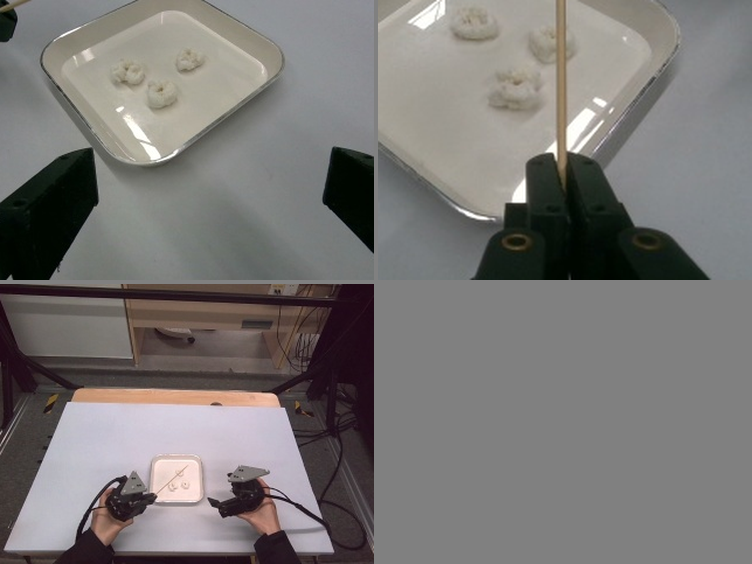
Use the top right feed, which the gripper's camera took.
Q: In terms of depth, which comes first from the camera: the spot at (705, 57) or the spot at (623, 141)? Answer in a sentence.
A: It's the spot at (623, 141).
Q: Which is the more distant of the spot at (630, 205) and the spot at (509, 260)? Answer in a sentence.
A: The spot at (630, 205) is farther.
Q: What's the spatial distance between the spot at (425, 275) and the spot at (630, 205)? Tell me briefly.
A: Somewhere around 9.0 centimeters.
